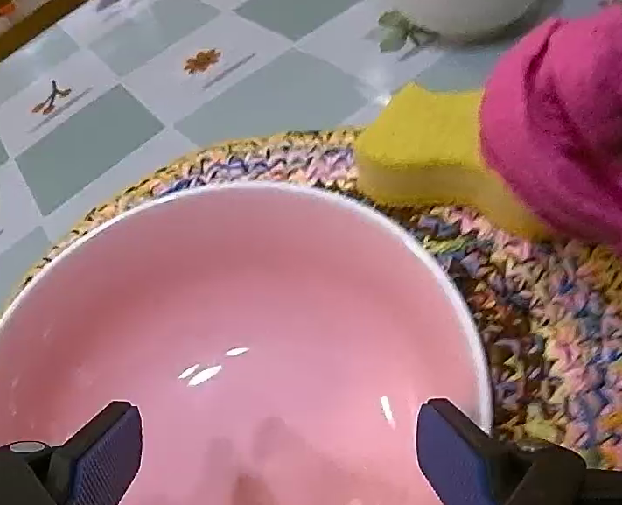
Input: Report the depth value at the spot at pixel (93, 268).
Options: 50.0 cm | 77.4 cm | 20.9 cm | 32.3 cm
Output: 20.9 cm
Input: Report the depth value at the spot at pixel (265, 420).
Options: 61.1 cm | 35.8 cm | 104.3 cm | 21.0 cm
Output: 21.0 cm
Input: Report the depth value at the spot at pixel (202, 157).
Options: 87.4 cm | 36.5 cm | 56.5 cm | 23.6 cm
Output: 36.5 cm
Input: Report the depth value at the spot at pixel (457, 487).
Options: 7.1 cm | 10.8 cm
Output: 10.8 cm
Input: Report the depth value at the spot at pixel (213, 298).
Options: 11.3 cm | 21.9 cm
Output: 21.9 cm
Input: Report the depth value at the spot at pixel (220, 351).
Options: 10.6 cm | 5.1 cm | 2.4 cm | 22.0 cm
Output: 22.0 cm
